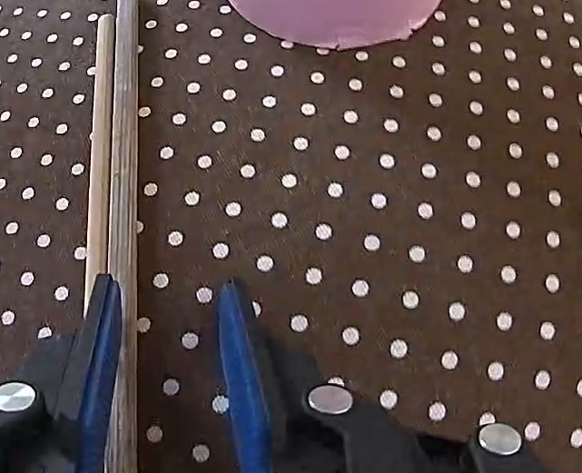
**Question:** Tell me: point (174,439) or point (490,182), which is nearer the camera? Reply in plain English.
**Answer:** I'd say point (174,439).

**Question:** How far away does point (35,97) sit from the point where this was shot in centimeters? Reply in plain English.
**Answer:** Depth: 16.1cm.

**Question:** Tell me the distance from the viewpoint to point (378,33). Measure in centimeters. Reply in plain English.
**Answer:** About 15.8cm.

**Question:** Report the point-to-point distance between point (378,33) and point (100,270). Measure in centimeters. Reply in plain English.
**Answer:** approx 10.4cm

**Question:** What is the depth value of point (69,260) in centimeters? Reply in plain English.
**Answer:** Somewhere near 13.6cm.

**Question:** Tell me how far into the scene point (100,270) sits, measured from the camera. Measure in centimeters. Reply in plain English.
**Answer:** That's 13.1cm.

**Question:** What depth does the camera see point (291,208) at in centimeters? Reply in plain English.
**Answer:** Estimated at 14.0cm.

